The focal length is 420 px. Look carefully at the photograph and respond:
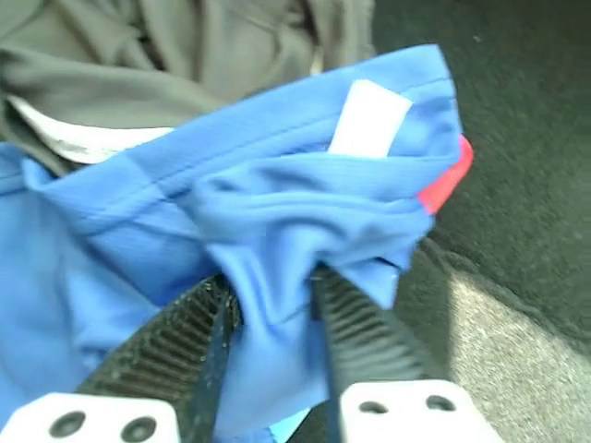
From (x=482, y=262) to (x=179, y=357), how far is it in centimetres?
16.5

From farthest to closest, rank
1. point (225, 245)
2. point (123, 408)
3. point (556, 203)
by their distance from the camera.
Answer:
point (556, 203) > point (225, 245) > point (123, 408)

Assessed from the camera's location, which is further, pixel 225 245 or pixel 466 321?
pixel 466 321

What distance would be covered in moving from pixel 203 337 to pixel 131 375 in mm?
19

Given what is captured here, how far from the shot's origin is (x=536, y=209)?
20.2cm

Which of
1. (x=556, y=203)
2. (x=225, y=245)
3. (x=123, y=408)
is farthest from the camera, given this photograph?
(x=556, y=203)

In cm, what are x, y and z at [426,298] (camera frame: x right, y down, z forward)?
(6.9, 4.1, 20.7)

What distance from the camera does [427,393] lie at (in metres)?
0.079

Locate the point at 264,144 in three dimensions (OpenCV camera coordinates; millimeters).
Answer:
(-7, -22, 131)

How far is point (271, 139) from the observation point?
0.131 metres

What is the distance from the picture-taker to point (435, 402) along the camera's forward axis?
0.079 metres

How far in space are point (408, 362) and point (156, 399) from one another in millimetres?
51

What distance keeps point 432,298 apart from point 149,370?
15.7 cm

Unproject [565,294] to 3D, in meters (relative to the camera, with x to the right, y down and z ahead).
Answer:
(0.132, 0.037, 0.199)

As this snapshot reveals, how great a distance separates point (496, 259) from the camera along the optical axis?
8.04 inches

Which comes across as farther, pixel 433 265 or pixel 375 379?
pixel 433 265

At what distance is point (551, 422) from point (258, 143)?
19.7 cm

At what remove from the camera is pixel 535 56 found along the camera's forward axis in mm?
197

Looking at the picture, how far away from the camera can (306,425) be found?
212mm

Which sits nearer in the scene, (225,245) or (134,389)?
(134,389)

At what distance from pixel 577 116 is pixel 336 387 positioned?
0.188m

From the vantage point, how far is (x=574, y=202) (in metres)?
0.198

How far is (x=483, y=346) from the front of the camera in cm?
20.5
